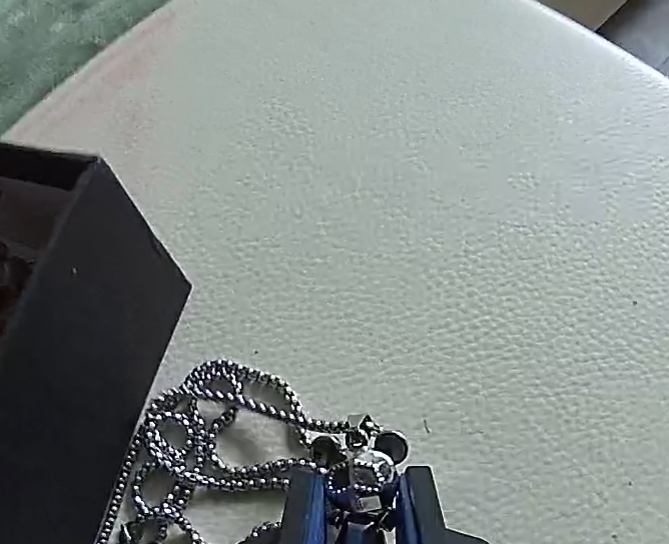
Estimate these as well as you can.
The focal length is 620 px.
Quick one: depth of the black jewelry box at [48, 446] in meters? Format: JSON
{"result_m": 0.110}
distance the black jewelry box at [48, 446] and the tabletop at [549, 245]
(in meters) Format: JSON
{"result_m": 0.128}
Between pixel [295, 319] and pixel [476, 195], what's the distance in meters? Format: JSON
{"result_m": 0.059}
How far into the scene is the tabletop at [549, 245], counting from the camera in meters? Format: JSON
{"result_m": 0.154}
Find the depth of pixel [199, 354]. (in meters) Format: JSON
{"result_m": 0.152}
